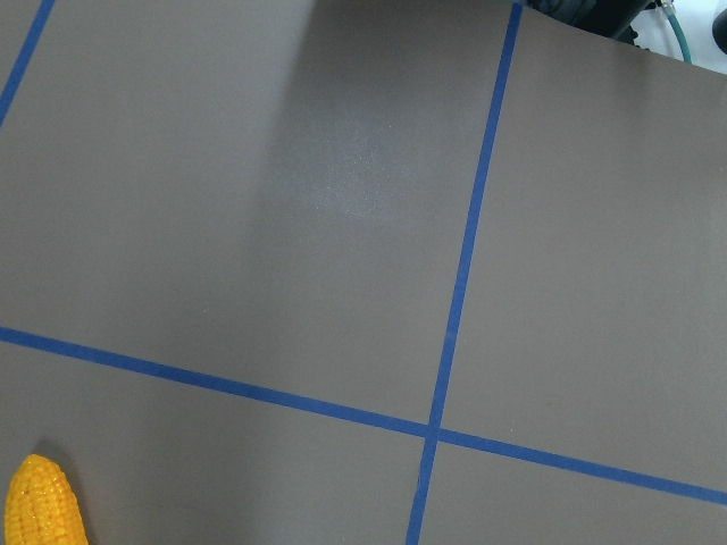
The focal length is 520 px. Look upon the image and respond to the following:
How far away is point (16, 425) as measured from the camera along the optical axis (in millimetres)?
384

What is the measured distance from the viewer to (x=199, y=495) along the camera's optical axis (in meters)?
0.393

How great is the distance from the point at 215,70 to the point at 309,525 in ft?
1.255

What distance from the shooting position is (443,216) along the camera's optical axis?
0.460m

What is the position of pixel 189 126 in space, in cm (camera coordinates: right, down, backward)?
(-14.8, -12.2, -44.3)

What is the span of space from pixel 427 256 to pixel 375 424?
0.481 ft

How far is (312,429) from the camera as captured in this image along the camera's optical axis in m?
0.413

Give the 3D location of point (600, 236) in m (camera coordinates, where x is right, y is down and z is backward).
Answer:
(0.216, -0.031, -0.478)

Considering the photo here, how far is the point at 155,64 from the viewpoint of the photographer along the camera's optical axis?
44.9cm

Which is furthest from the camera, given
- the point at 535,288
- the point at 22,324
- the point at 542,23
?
the point at 542,23

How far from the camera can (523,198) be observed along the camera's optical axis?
0.474 meters

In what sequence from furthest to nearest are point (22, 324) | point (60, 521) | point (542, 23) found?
point (542, 23) > point (22, 324) > point (60, 521)

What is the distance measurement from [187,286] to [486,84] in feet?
1.065

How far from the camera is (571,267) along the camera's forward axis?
469 millimetres

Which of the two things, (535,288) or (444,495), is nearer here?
(444,495)

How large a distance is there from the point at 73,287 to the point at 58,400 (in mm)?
85

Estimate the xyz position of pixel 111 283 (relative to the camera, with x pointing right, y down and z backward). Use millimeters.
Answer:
(-198, 10, -411)

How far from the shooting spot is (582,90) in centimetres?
50.4

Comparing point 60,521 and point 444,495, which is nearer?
point 60,521

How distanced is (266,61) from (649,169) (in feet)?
1.215

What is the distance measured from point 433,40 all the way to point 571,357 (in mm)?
315

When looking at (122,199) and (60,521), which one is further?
(122,199)

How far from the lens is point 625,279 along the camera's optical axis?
0.474 metres
